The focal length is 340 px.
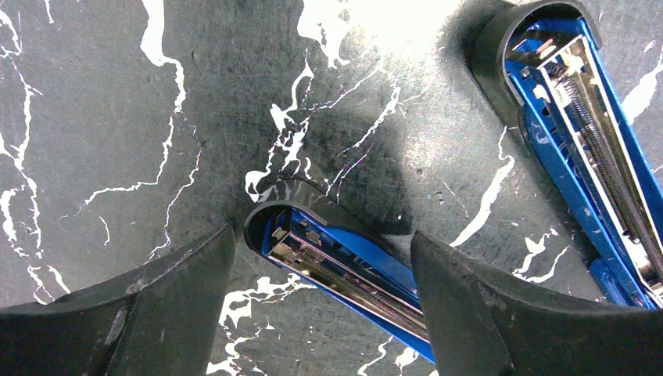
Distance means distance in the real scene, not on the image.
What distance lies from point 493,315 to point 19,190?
17.5 centimetres

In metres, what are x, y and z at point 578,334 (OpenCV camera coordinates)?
(0.038, 0.021, 0.050)

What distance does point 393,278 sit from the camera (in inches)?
5.55

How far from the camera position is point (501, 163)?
0.461 ft

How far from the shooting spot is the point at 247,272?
0.162 m

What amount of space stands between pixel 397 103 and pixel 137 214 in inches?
4.58

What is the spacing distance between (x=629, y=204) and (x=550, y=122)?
52 mm

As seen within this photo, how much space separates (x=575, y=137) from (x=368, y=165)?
7.0cm

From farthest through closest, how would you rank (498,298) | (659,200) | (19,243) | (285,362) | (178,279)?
(285,362) → (19,243) → (659,200) → (178,279) → (498,298)

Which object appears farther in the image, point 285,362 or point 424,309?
point 285,362

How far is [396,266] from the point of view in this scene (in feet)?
0.471

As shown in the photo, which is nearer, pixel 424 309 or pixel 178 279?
pixel 178 279

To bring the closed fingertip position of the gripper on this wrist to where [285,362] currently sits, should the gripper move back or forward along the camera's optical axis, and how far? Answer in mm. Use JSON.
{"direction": "forward", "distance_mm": 48}

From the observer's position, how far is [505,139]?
13.5cm

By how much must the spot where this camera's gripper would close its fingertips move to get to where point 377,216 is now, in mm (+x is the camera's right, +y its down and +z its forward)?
(25, -6, 1)

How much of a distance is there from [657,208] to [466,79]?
8.9 cm

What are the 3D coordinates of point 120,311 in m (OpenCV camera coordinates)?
(-0.041, 0.024, 0.067)

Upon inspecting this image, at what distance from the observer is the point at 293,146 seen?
132 mm

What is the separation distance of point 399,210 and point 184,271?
0.091 meters

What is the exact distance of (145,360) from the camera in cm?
7.7

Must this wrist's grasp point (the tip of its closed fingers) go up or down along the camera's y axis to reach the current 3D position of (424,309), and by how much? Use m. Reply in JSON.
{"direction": "down", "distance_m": 0.027}

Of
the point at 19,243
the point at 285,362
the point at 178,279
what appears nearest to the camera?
the point at 178,279

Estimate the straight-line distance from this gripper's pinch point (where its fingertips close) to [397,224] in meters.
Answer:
0.035

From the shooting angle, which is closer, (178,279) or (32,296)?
(178,279)

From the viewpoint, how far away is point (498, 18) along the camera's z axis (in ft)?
0.343

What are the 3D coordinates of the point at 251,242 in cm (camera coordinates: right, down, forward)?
(-3.1, 2.1, 14.0)

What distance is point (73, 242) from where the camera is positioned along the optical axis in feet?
0.489
